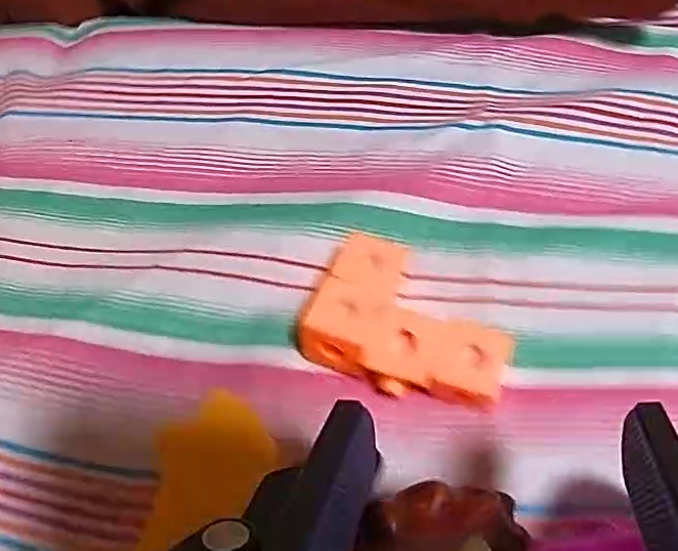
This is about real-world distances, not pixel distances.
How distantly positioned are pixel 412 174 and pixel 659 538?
6.94 inches

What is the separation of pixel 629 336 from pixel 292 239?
12.2 centimetres

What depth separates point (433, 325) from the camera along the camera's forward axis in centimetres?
18.0

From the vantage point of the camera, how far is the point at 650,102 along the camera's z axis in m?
0.250

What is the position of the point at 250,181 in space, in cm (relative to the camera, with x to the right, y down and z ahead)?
(-3.5, -3.5, 24.1)

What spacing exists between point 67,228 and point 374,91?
14.3 cm

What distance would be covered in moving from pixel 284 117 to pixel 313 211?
0.056 meters

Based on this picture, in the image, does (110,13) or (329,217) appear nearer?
(329,217)

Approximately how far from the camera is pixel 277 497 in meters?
0.094

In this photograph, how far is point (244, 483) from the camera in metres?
0.151

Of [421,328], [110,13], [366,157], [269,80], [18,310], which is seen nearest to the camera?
[421,328]

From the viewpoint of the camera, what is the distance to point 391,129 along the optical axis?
252 mm

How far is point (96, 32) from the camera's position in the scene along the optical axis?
32.2cm

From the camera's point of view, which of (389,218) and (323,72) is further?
(323,72)

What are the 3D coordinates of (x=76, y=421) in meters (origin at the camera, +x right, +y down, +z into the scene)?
(-0.087, 0.047, 0.189)

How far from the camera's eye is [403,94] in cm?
26.5

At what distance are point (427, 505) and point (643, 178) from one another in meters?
0.173

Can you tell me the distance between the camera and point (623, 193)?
228 millimetres

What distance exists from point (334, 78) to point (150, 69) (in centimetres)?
9.4

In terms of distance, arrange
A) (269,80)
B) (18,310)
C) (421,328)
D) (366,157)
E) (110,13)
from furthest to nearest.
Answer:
(110,13) → (269,80) → (366,157) → (18,310) → (421,328)

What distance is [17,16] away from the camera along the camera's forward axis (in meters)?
0.340

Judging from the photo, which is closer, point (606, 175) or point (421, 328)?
point (421, 328)

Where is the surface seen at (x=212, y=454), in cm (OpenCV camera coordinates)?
(-3.4, 4.5, 15.6)
